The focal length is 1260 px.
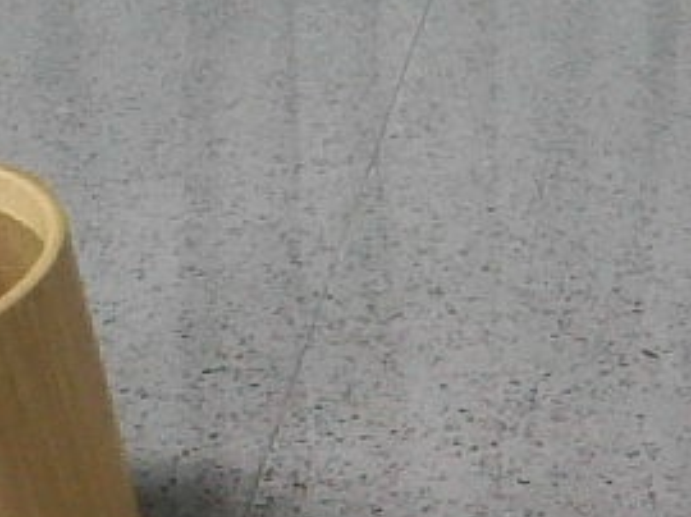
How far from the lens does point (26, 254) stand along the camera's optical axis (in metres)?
0.31

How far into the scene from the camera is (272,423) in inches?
16.62

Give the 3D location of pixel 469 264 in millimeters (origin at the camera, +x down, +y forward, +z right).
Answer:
(2, 489, 48)

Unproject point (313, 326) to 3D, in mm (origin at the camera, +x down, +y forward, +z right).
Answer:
(25, 464, -12)

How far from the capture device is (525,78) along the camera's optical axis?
0.62 meters

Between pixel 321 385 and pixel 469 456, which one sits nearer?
pixel 469 456

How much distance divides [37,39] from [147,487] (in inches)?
13.95

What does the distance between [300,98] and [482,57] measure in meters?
0.10

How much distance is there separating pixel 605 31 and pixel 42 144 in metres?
0.29

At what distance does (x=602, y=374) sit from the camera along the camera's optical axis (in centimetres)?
42.7

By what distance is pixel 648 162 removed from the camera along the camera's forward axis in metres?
0.54

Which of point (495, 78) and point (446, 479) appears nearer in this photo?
point (446, 479)

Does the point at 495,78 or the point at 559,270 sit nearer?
the point at 559,270

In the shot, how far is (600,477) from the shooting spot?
1.269 ft

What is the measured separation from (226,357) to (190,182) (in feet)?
0.41

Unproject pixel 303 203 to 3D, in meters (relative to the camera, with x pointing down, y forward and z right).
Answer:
(-0.023, 0.535, -0.017)

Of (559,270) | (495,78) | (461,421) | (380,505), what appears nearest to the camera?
(380,505)

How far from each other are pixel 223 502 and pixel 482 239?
166mm

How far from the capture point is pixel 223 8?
0.70 meters

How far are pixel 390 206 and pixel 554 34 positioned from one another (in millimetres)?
181

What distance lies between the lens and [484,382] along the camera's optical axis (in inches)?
16.93

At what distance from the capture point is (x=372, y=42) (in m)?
0.66

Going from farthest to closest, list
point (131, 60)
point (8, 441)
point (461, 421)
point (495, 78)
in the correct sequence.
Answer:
point (131, 60)
point (495, 78)
point (461, 421)
point (8, 441)
